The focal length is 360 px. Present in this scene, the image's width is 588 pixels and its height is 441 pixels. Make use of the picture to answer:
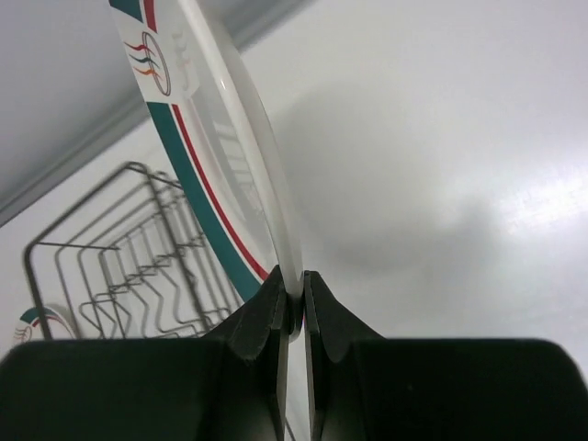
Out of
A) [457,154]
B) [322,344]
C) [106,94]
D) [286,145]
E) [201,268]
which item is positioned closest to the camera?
[322,344]

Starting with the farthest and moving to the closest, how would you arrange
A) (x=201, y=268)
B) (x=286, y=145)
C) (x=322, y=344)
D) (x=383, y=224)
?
(x=201, y=268) → (x=286, y=145) → (x=383, y=224) → (x=322, y=344)

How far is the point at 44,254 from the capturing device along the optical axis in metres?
0.635

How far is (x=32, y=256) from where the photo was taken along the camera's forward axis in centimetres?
65.2

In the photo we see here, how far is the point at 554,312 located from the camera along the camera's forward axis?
1.009ft

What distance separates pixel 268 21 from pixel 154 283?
381mm

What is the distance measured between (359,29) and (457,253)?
254 millimetres

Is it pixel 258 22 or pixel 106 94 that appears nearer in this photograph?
pixel 258 22

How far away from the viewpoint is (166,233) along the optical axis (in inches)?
19.91

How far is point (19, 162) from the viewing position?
612 mm

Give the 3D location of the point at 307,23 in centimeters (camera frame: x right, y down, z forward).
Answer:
(0.8, -23.1, 41.1)

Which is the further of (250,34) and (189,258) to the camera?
(189,258)

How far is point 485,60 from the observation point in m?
0.330

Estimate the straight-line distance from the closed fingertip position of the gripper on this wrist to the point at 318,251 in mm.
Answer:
257

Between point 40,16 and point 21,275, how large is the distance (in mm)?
484

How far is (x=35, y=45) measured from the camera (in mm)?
425

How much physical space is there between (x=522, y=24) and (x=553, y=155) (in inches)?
4.76

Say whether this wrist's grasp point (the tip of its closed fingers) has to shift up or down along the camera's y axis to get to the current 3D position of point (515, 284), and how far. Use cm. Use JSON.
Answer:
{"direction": "down", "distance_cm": 3.1}

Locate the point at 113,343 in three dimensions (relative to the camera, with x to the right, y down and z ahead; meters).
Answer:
(-0.018, 0.011, 0.034)

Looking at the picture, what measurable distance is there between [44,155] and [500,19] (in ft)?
2.272

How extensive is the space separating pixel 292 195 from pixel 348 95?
0.126m

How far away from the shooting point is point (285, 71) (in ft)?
1.390

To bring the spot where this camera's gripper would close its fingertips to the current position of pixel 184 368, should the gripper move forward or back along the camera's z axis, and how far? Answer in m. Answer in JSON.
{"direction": "back", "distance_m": 0.114}

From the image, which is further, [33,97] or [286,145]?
[33,97]

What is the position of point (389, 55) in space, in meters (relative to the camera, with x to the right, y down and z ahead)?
(0.091, -0.175, 0.370)

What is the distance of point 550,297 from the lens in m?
0.308

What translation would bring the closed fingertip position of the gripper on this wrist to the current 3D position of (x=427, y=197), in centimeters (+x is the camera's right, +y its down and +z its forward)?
(12.7, -4.9, 20.4)
